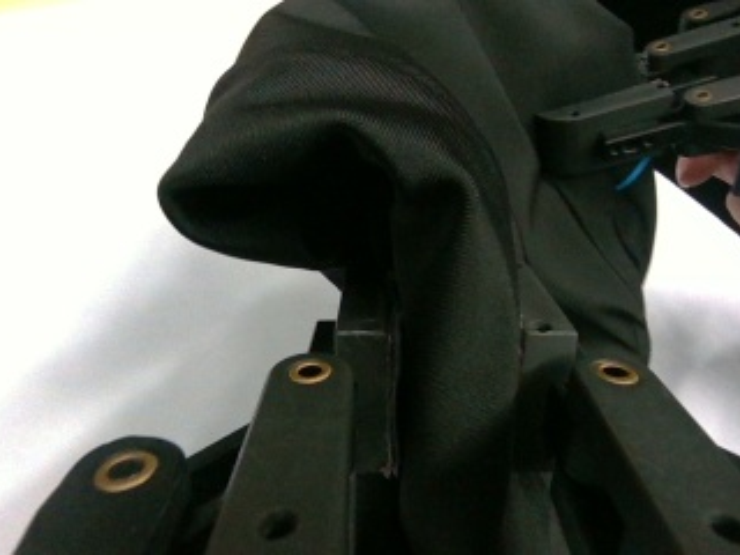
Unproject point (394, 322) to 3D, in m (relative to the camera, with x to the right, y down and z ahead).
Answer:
(0.004, 0.008, 0.090)

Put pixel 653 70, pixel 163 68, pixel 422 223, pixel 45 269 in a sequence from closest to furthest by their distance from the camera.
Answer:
pixel 422 223
pixel 653 70
pixel 45 269
pixel 163 68

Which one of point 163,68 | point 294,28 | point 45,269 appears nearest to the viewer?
point 294,28

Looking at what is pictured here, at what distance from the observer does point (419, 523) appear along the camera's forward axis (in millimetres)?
83

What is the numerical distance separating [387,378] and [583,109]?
0.413 ft

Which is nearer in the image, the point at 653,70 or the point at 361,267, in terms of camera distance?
the point at 361,267

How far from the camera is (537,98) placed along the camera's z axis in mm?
167

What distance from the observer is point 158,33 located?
33.2 centimetres

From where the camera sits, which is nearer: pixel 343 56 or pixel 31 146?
pixel 343 56

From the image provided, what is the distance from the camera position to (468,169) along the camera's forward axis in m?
0.074

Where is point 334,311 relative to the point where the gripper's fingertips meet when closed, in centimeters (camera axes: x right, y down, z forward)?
(-3.1, 0.9, 13.6)

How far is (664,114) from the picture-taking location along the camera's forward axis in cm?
15.8

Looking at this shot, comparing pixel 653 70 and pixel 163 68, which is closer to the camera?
pixel 653 70

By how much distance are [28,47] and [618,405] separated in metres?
0.351

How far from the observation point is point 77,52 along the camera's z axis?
29.9cm

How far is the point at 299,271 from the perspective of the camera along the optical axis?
10.00 inches

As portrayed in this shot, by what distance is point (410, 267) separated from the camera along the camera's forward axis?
0.078 meters

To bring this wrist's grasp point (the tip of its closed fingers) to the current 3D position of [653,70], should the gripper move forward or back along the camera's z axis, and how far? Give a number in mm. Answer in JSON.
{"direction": "forward", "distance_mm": 59}

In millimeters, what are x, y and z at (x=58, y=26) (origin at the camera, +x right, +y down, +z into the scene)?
(-188, -151, 307)

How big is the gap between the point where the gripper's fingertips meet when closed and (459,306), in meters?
0.039

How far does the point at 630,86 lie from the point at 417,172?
133 mm

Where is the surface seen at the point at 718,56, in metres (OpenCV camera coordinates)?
(0.120, -0.076, 0.168)

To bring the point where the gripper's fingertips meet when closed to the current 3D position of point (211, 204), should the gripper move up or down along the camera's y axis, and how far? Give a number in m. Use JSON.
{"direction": "up", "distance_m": 0.021}

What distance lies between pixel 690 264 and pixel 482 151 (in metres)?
0.368

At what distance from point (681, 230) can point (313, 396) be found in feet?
1.365

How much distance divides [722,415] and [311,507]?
1.105ft

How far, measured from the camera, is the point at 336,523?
0.160 feet
